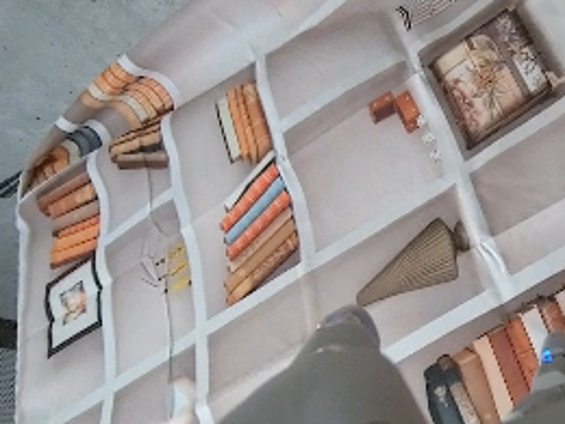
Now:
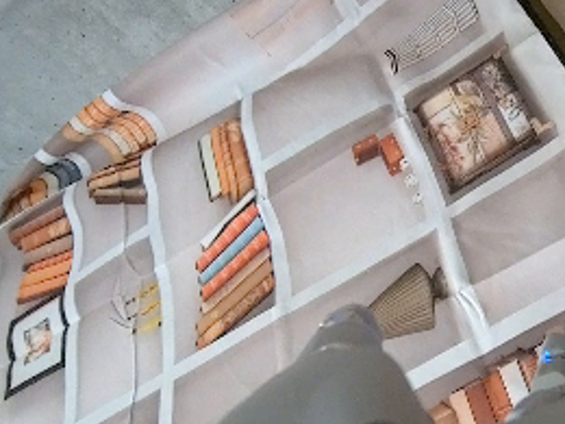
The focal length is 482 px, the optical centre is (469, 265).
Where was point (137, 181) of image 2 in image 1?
[158, 146]
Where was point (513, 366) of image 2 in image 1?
[535, 313]
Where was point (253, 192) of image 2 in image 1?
[272, 153]
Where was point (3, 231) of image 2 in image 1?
[30, 199]
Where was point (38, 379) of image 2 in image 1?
[77, 338]
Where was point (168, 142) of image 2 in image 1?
[185, 106]
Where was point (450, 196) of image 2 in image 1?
[468, 151]
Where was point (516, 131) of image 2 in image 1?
[531, 84]
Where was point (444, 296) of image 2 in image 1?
[465, 249]
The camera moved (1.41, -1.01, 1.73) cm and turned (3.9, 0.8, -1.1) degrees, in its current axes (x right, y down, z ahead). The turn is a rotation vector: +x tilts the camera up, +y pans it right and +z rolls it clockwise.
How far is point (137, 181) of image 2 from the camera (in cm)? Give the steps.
Match in image 1: (158, 146)
Lens distortion: small, but non-square pixels can throw off triangulation
Depth: about 68.7 cm
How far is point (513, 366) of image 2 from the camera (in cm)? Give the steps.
Match in image 1: (535, 313)
Lens distortion: small, but non-square pixels can throw off triangulation
Depth: about 42.5 cm
